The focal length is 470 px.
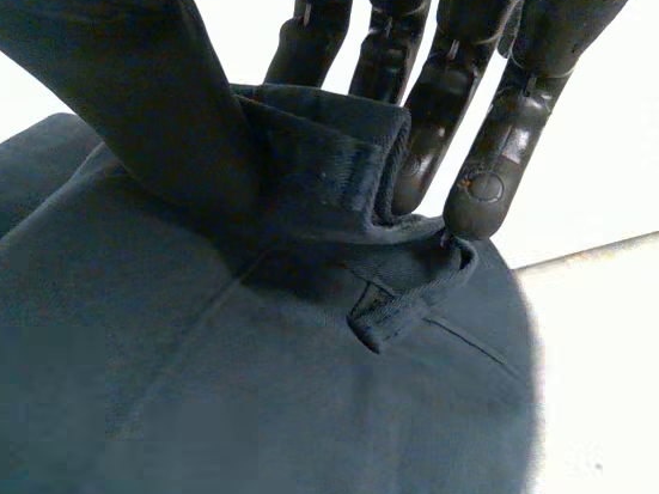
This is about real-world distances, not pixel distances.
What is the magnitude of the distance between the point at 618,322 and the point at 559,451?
22.1 centimetres

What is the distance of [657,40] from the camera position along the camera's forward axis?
0.624m

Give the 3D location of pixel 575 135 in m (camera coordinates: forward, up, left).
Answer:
(0.734, 0.176, -0.390)

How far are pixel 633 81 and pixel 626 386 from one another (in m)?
0.440

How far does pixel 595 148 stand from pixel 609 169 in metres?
0.044

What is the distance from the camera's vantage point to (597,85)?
0.683 meters

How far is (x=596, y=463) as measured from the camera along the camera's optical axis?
2.019ft

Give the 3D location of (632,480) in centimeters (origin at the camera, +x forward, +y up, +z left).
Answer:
(58.4, -28.6, -37.1)

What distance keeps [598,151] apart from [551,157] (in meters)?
0.071

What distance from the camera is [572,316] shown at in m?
0.768

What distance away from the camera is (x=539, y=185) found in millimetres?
777

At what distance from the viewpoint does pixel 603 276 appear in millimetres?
786

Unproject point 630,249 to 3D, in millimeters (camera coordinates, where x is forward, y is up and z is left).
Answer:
(789, -4, -509)

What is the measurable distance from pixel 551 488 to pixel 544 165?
0.473 metres

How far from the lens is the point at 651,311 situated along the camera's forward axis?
0.703m

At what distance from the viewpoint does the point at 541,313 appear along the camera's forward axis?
2.639 ft

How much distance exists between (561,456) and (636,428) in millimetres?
101

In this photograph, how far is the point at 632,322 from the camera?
709 millimetres
